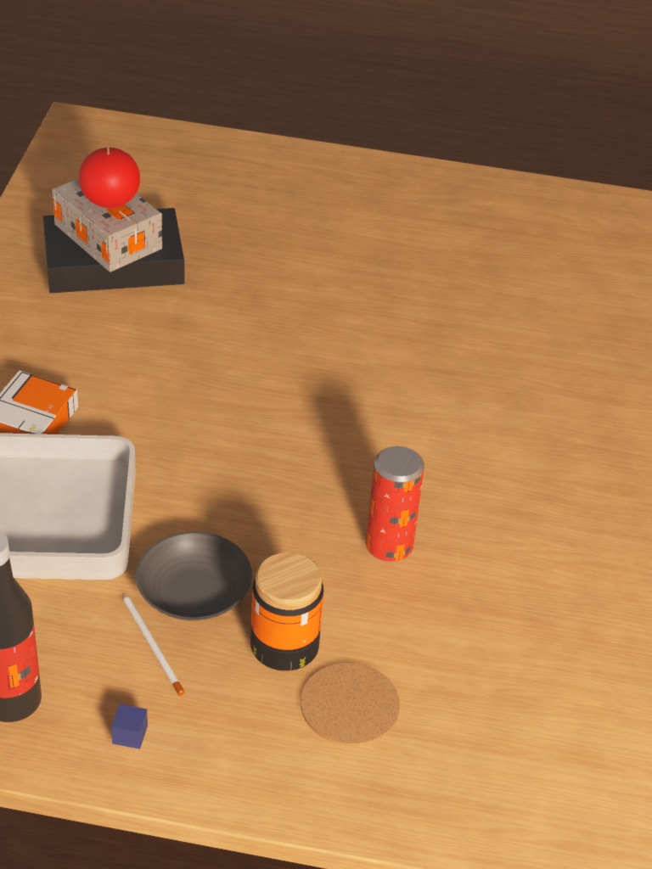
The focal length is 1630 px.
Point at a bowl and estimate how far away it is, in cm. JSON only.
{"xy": [193, 575], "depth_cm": 175.7}
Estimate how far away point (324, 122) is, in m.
3.886
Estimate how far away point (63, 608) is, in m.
1.719
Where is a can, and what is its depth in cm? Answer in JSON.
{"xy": [394, 503], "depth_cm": 172.3}
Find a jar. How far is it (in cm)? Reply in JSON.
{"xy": [286, 611], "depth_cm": 160.9}
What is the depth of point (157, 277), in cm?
210.1
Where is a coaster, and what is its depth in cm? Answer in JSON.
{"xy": [350, 703], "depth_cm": 164.6}
